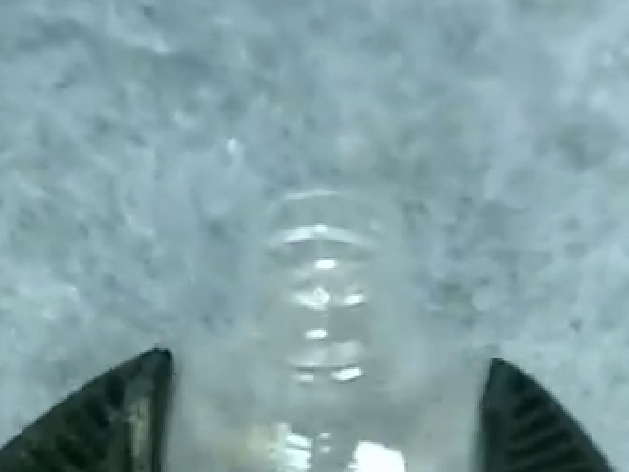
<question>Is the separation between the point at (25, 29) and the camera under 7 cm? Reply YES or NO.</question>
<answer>NO</answer>
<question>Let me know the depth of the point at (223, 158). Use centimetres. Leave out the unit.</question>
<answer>11.1</answer>
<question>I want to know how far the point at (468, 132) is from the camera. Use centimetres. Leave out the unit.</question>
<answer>10.8</answer>
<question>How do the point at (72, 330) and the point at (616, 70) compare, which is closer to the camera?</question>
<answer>point at (616, 70)</answer>
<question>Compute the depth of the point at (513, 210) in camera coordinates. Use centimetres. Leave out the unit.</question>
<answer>11.3</answer>
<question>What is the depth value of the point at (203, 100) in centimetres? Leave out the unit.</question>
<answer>10.7</answer>
